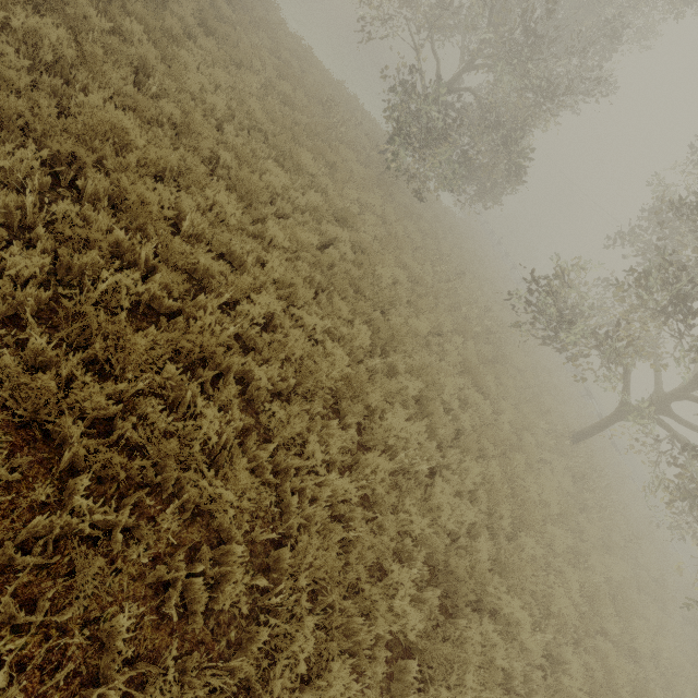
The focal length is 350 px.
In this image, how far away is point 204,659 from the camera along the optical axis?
286cm

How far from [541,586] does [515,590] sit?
2.76ft

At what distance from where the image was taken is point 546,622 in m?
6.05

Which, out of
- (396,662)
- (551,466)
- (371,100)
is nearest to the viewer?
(396,662)

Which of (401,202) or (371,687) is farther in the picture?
(401,202)

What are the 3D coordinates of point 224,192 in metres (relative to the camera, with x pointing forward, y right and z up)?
(6.01, -2.15, 2.69)

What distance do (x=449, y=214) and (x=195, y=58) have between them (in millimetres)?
20557

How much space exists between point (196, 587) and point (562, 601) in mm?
6666

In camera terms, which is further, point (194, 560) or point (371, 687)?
point (371, 687)

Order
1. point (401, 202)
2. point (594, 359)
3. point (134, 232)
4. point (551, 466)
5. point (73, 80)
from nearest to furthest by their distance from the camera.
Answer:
1. point (134, 232)
2. point (73, 80)
3. point (551, 466)
4. point (401, 202)
5. point (594, 359)

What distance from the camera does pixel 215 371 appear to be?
4094mm

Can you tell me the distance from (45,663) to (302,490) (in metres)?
2.41

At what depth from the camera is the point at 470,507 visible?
592cm

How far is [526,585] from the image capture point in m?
5.90

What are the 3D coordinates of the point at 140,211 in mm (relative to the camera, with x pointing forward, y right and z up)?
(4453, -2665, 1760)

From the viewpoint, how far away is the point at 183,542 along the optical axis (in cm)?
319

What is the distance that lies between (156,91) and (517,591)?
10946 mm

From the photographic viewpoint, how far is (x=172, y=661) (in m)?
2.45

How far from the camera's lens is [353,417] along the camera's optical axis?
5.43 metres

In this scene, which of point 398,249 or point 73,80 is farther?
point 398,249

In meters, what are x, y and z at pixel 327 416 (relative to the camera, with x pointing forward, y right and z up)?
(5.43, -0.33, -1.04)

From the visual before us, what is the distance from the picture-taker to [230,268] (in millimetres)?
5656

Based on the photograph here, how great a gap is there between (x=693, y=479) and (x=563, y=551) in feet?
13.8
